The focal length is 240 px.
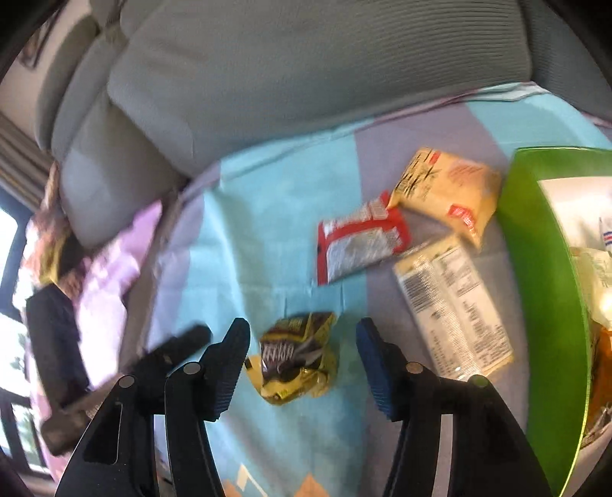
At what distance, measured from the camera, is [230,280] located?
249mm

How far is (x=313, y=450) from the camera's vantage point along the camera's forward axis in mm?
140

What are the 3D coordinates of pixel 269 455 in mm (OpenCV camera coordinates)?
(-31, 166, 149)

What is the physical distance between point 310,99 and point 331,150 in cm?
7.2

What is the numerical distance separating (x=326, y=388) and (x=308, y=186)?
205mm

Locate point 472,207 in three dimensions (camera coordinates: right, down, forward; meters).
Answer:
(0.118, -0.038, 0.133)

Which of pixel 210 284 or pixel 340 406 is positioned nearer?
pixel 340 406

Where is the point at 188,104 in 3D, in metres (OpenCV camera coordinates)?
(-0.167, -0.226, 0.253)

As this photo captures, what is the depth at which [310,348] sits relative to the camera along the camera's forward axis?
0.141 meters

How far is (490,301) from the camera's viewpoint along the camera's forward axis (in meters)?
0.115

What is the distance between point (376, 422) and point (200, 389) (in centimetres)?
12.7

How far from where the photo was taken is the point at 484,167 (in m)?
0.139

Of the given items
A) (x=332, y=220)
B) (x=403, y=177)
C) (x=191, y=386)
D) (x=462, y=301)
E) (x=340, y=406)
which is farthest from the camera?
(x=332, y=220)

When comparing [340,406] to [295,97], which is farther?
[295,97]

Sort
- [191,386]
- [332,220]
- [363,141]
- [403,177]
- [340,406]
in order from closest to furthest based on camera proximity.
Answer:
[191,386] < [340,406] < [403,177] < [332,220] < [363,141]

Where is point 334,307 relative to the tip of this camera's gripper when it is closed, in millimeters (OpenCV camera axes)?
(22, 0, 55)

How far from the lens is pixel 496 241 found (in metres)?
0.137

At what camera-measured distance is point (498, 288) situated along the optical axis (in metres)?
0.126

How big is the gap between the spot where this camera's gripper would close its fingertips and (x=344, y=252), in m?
0.075

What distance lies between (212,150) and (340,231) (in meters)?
0.277

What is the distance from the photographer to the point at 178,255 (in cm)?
32.6

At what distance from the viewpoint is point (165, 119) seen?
0.909 ft

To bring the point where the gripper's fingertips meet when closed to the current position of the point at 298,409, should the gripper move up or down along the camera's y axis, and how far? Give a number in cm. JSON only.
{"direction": "down", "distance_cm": 8.0}

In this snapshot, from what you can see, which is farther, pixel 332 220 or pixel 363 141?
pixel 363 141

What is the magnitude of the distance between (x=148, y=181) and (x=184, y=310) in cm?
29.8

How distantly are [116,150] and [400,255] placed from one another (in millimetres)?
518

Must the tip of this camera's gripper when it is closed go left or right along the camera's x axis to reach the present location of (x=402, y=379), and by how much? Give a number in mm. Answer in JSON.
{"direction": "right", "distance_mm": 33}
